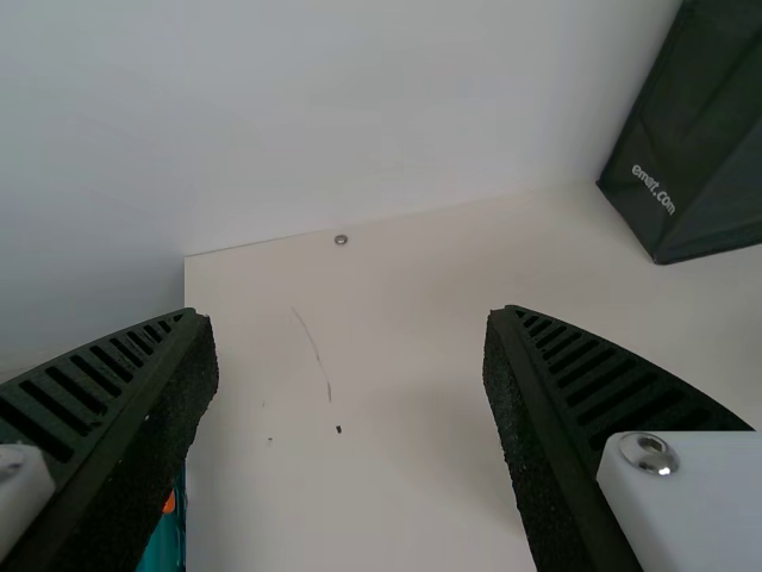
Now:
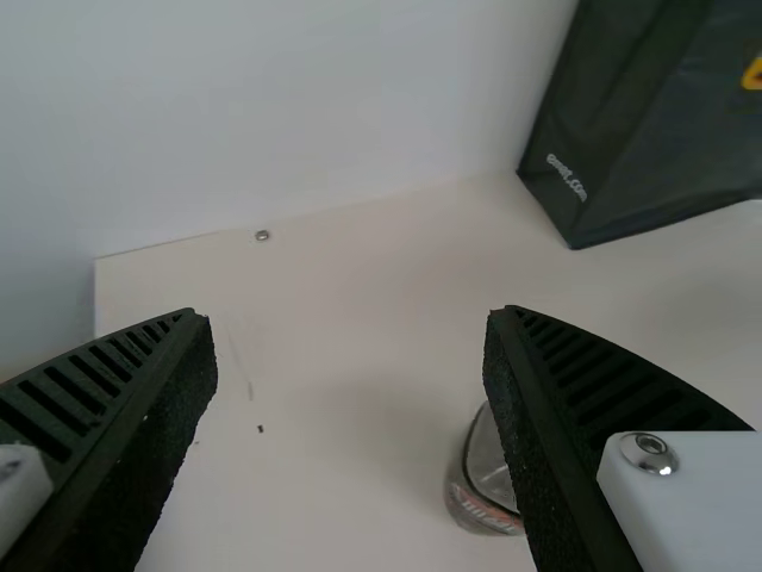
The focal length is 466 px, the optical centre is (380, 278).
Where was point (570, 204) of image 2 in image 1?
[656, 217]
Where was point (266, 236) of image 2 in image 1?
[344, 240]
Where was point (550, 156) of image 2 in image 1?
[635, 167]
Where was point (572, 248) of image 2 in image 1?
[657, 263]
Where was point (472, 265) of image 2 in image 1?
[550, 276]
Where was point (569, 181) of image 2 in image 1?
[656, 193]
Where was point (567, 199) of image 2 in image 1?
[652, 212]
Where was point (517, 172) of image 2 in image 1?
[597, 183]
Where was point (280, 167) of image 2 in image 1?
[362, 174]
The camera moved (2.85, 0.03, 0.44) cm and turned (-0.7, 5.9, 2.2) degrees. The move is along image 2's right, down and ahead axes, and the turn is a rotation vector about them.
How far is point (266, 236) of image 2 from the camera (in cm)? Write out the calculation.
Same point in image 1: (344, 240)
Lens distortion: small
Corrected for the turn = (344, 240) rotated by (0.7, -5.9, -2.2) degrees = (294, 236)
Shift in x = 294 - 266 = 28 px
Pixels from centre = 294 - 380 = -86 px
Depth = (focal length * move right - pixels from centre * move ahead) / shift = (466 * 2.85 - (-86) * 0.44) / 28 = (1328.1 - (-37.84)) / 28 = 1365.94 / 28 = 48.8 cm
